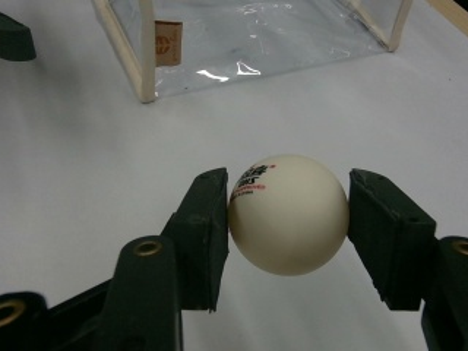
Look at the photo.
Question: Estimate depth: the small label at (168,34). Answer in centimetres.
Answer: It's 19.6 centimetres away.

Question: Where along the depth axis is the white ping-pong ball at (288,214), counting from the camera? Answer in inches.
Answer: Approximately 3.0 inches.

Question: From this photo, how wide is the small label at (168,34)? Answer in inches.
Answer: roughly 0.6 inches

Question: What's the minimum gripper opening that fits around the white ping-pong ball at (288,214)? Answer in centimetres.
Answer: That'd be about 3.2 centimetres.

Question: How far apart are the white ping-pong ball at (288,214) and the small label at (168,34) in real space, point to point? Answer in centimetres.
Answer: Somewhere around 16.7 centimetres.

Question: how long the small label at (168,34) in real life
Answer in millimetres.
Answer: Looks like 28 millimetres.

